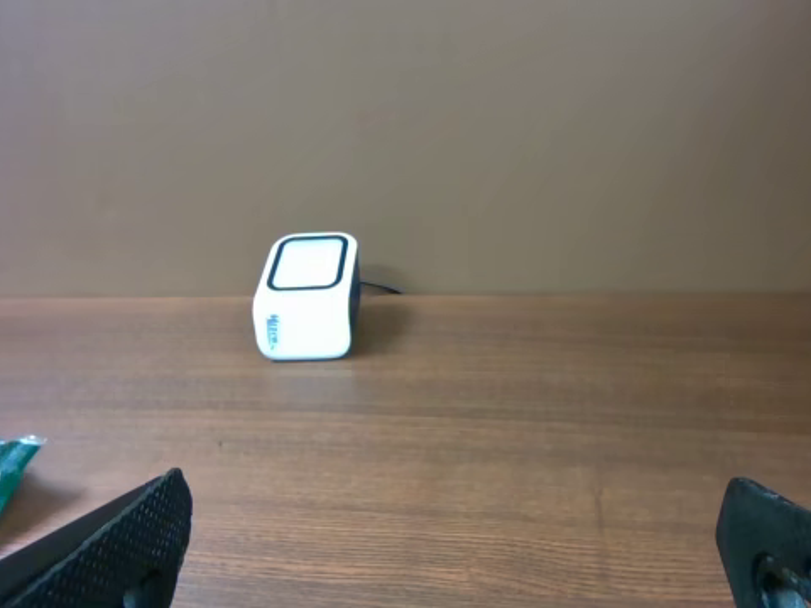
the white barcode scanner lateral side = left
